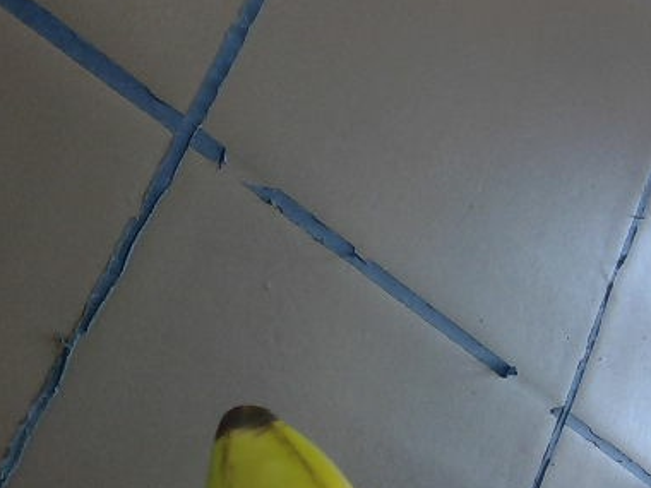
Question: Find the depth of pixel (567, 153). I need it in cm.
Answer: 57.6 centimetres.

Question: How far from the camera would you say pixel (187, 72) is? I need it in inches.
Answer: 14.4 inches.

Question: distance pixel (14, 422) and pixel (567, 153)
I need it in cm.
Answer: 41.6 centimetres.

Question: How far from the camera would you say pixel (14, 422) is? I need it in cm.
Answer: 32.6 centimetres.

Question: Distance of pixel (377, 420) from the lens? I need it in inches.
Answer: 18.6 inches.

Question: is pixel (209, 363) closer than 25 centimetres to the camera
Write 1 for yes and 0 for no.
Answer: 0

